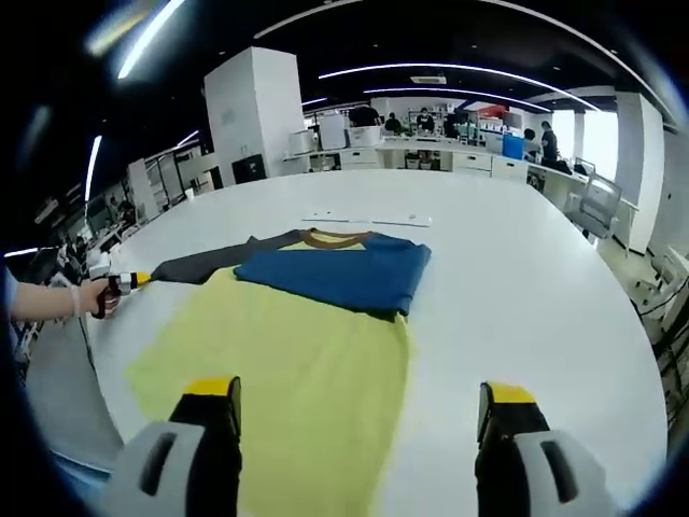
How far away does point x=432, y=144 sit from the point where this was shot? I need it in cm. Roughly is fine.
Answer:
Close to 228 centimeters.
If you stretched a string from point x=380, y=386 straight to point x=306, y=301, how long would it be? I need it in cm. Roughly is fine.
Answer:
I get 15 centimeters.
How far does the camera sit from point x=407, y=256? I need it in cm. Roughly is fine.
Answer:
It's 34 centimeters away.
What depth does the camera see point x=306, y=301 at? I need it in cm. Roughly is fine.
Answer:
It's about 29 centimeters away.
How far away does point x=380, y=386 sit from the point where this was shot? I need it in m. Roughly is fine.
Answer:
0.18 meters, roughly.
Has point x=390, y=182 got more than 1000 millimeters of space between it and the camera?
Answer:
No
